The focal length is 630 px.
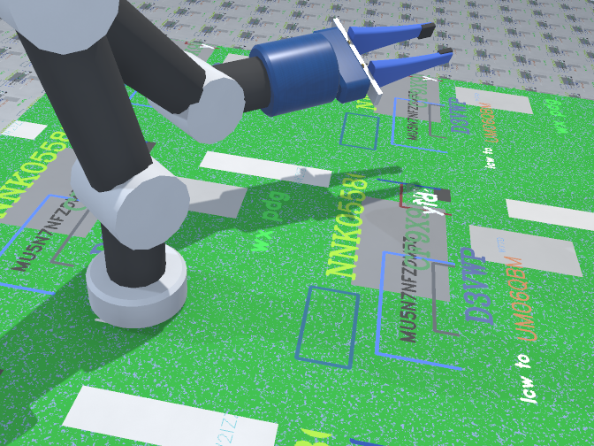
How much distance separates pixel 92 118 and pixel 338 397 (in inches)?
11.40

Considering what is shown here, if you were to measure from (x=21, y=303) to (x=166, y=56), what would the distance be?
0.26 meters

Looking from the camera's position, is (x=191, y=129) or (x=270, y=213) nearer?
(x=191, y=129)

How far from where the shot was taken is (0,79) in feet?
8.67

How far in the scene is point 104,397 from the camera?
0.49 m

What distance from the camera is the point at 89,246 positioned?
0.63m

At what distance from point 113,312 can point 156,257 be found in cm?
6.1

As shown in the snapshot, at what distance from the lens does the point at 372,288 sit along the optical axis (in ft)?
2.04

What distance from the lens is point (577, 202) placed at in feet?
2.56

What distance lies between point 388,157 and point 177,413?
459mm

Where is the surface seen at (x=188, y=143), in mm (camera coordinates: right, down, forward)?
(-139, -102, 806)

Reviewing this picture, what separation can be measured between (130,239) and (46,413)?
0.15 meters

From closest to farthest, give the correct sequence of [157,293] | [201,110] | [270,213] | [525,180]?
[157,293] < [201,110] < [270,213] < [525,180]

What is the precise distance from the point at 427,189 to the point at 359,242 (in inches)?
5.71

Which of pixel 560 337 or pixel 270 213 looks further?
pixel 270 213

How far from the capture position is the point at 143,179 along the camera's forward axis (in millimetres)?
471

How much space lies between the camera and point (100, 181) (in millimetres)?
471

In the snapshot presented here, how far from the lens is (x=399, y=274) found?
64.2 centimetres

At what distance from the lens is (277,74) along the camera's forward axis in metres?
0.61

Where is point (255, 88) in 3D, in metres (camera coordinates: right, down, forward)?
(-0.040, -0.130, 0.611)

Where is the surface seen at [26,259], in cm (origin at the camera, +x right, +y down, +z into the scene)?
(-26.4, 3.6, 61.0)

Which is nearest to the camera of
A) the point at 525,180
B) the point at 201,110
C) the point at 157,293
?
the point at 157,293

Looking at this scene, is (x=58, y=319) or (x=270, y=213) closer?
(x=58, y=319)
